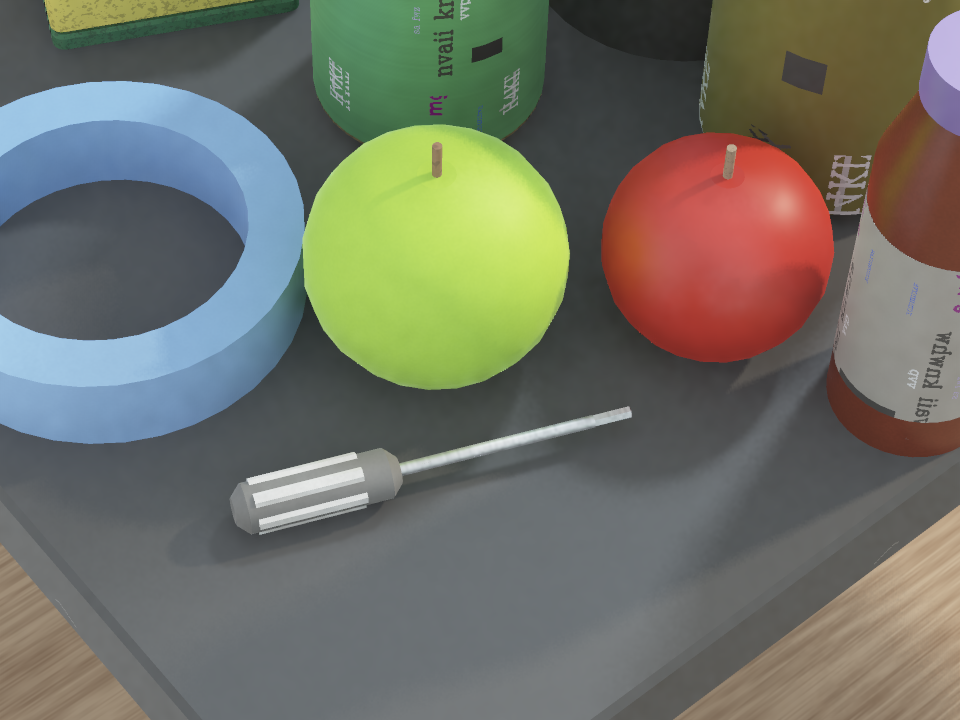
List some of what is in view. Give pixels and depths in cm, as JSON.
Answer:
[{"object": "screwdriver", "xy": [364, 478], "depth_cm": 62.0}]

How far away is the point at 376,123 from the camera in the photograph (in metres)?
0.691

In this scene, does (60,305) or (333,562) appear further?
(60,305)

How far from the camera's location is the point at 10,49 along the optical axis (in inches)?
28.59

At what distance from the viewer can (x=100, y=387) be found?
24.50 inches

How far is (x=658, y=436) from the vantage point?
646 millimetres

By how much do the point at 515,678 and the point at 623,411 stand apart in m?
0.080

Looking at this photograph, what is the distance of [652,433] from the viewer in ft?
2.121

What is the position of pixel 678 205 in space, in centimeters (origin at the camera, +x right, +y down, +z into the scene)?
(4.9, -3.9, 62.5)

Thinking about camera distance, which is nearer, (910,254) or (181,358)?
(910,254)

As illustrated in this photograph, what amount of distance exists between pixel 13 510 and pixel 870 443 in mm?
219

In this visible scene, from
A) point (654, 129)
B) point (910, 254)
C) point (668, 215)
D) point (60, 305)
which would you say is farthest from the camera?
point (654, 129)

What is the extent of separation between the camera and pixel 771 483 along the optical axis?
638 millimetres

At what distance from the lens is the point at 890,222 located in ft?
1.923

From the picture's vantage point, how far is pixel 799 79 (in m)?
0.650

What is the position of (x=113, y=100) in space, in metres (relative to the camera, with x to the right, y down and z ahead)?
(-0.100, -0.071, 0.682)

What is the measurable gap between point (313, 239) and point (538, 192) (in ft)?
0.188
